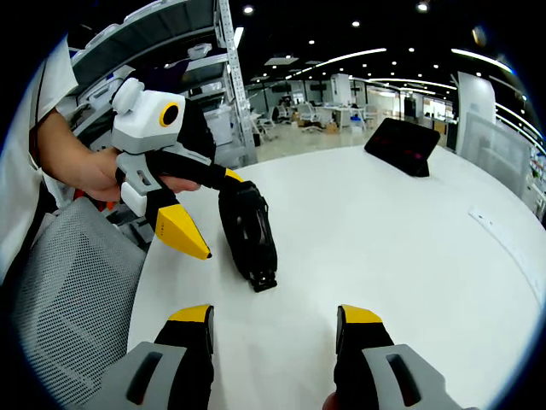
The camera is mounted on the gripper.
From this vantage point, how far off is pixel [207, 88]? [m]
1.583
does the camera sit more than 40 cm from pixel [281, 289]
No.
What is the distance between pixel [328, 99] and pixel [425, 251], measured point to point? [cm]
601.3
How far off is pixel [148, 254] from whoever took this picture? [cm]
25.7
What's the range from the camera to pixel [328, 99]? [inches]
182.9
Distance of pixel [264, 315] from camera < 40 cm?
Yes.
